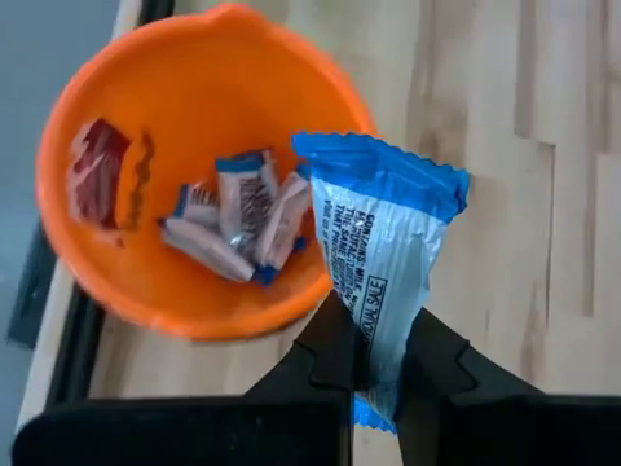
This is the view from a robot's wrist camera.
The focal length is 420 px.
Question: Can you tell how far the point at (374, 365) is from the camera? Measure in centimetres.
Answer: 8.9cm from the camera.

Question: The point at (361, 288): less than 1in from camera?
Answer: no

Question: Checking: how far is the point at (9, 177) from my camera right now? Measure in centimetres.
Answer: About 114.9cm.

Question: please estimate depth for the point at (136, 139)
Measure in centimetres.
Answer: It's about 26.7cm away.

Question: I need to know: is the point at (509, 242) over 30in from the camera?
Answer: no

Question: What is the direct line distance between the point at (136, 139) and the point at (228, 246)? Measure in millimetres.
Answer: The distance is about 90mm.

